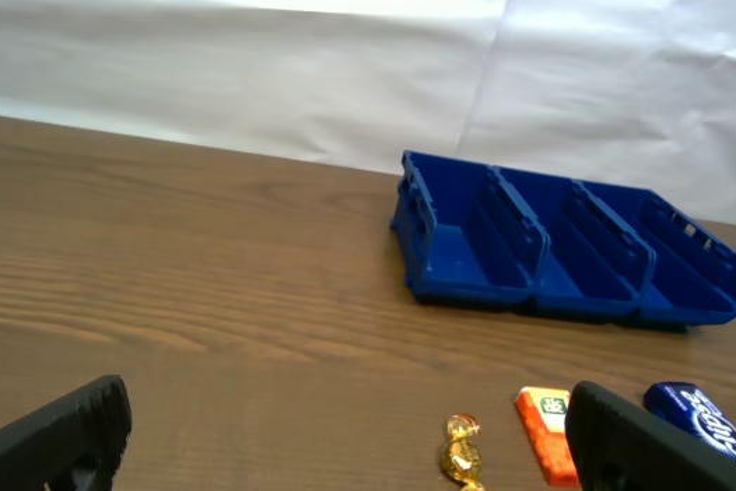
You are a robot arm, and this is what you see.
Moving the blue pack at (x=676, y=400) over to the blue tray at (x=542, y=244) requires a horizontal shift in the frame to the left.
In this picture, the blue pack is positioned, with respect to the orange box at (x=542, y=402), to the right.
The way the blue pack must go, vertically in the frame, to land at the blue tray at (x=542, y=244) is up.
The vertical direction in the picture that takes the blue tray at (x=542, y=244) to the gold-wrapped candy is down.
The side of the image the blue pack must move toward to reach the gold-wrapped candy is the left.
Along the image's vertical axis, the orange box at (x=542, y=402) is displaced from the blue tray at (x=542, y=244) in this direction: down.
